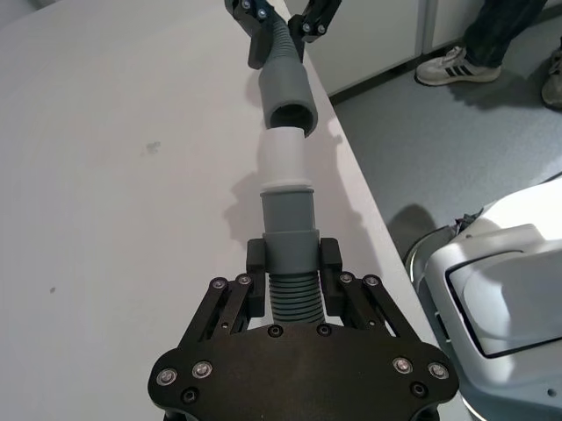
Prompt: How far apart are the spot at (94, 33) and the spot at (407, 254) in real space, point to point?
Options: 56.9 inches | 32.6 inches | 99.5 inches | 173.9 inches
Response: 32.6 inches

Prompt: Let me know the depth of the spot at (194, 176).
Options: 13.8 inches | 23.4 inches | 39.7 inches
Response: 13.8 inches

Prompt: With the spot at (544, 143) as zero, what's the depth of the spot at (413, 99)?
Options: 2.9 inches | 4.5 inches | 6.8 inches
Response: 6.8 inches

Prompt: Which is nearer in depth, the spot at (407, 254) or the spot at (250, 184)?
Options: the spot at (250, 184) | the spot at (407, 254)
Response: the spot at (250, 184)

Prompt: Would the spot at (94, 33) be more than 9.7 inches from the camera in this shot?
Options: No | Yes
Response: Yes

